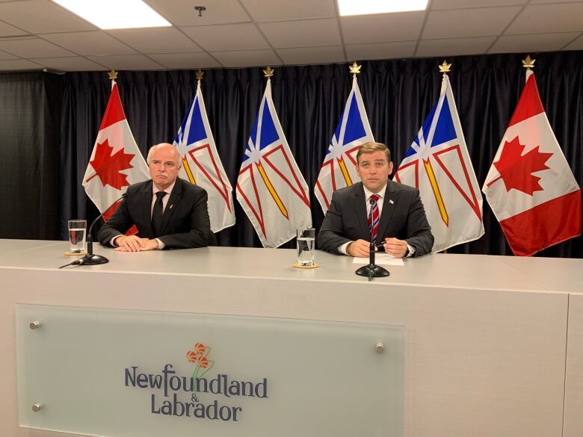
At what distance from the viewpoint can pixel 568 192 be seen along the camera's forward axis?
12.7 ft

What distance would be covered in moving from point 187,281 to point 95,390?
0.52 meters

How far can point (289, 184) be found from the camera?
14.5ft

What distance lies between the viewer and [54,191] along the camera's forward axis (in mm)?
5047

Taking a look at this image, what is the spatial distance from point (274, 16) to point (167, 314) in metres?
2.54

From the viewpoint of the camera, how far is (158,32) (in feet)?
11.8

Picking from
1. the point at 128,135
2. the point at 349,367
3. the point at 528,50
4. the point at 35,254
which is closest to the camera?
the point at 349,367

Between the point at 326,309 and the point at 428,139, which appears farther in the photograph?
the point at 428,139

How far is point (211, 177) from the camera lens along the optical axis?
14.8 ft

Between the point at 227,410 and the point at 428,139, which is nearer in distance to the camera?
the point at 227,410

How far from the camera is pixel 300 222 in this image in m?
4.43

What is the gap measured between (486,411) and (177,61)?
415cm

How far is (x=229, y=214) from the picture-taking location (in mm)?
4508

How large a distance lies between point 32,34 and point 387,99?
324cm

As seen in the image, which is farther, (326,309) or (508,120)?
(508,120)

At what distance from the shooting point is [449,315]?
132 cm

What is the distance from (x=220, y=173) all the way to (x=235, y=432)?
3318mm

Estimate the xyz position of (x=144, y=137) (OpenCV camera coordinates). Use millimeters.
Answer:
(-1645, -904, 4918)

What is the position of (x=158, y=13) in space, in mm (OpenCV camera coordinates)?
(-973, -1502, 3221)

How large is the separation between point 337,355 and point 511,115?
12.2 feet

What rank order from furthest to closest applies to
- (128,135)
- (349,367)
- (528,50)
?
(128,135)
(528,50)
(349,367)

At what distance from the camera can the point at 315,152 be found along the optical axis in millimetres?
4602

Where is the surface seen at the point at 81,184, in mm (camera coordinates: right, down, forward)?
(-2417, -386, 5043)
